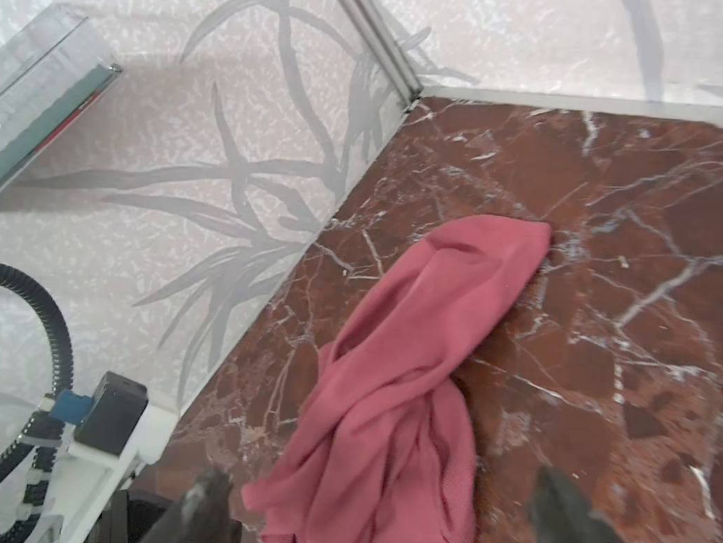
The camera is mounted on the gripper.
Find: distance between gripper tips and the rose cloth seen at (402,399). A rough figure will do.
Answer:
Measured at the fingertips, my distance to the rose cloth seen at (402,399) is 12 in.
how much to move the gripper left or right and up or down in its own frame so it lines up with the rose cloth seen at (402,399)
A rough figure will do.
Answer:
In the gripper frame, pointing the fingers straight at the rose cloth seen at (402,399) calls for a shift of 1 in right and 8 in down.
